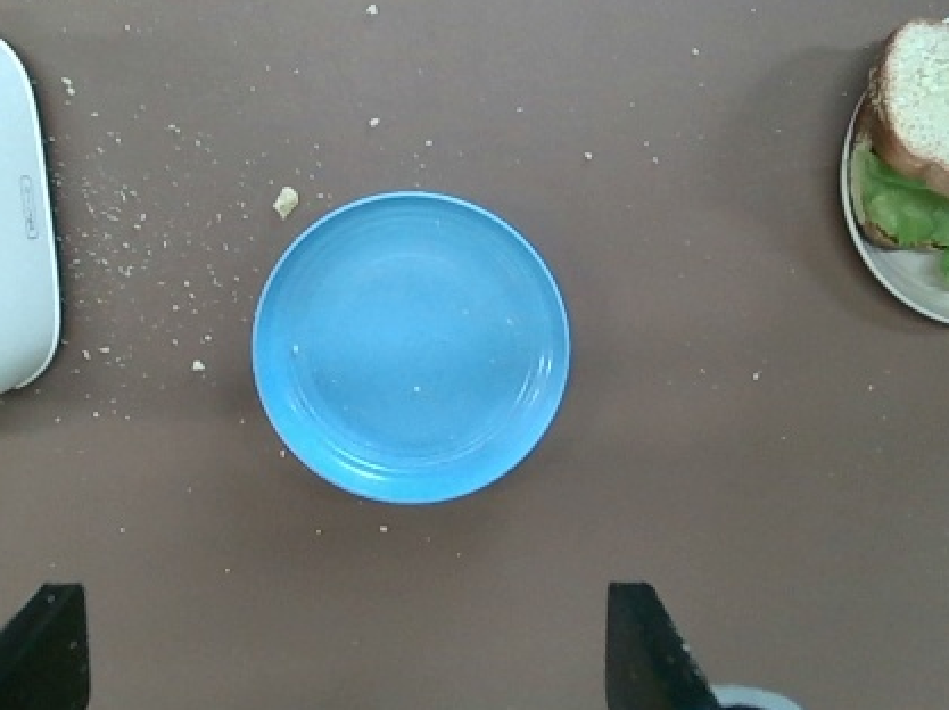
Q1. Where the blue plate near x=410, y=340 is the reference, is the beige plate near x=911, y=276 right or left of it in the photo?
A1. Right.

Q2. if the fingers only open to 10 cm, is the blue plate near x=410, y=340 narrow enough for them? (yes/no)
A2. No.

